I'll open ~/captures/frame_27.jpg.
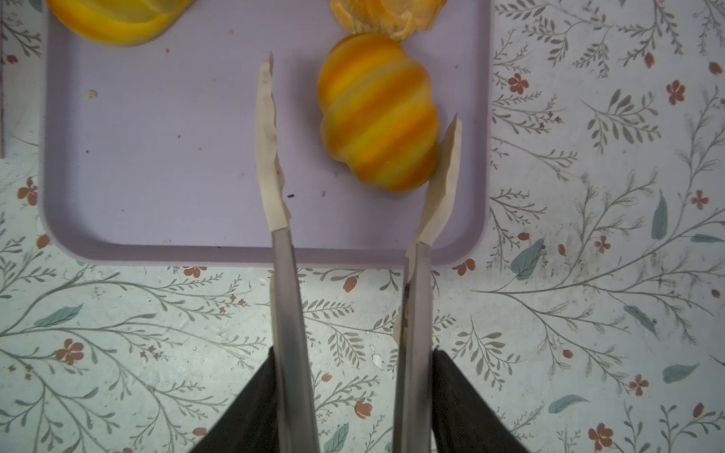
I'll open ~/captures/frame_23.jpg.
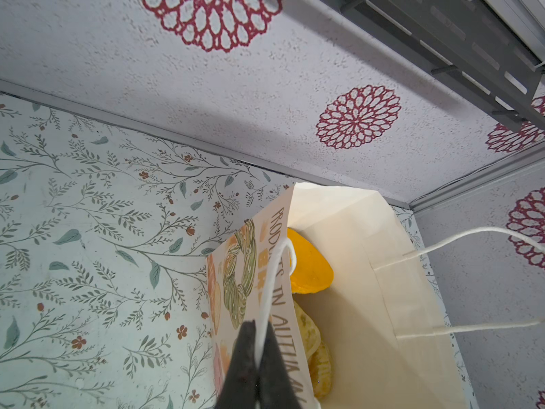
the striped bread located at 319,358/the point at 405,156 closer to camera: The striped bread located at 319,358.
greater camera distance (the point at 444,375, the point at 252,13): The point at 252,13.
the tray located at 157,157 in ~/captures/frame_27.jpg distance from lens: 160 millimeters.
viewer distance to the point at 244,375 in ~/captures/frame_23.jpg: 67 millimeters.
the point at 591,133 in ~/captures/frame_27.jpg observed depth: 188 millimeters.
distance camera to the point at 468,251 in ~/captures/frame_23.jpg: 716 millimeters.
